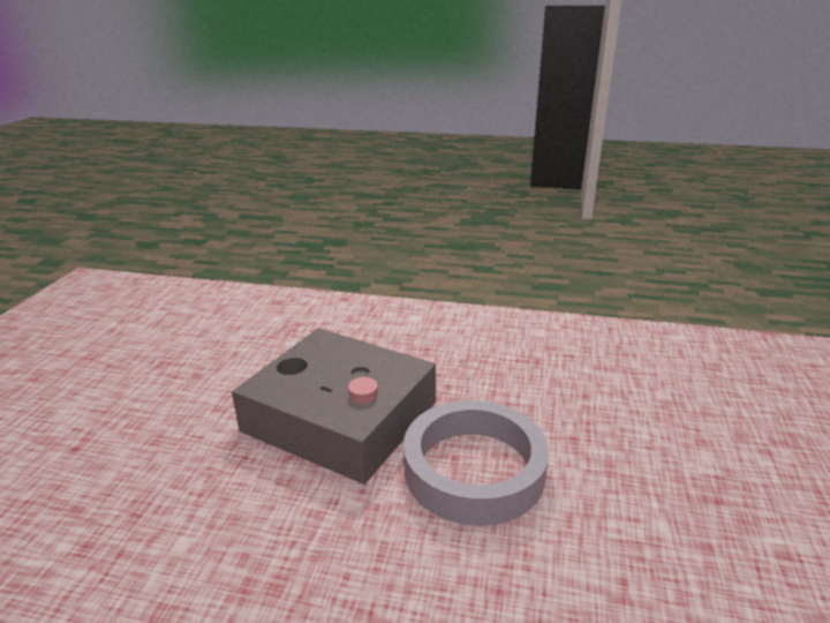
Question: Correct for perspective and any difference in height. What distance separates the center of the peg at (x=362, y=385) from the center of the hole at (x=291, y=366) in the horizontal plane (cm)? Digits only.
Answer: 7.0

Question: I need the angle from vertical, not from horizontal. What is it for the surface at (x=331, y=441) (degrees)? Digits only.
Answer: 0

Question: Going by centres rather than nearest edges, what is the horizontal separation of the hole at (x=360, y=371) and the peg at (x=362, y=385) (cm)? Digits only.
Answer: 3.0

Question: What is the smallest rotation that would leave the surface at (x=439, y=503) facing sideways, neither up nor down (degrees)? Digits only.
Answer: 0

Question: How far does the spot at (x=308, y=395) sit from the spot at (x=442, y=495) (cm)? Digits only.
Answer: 12.6

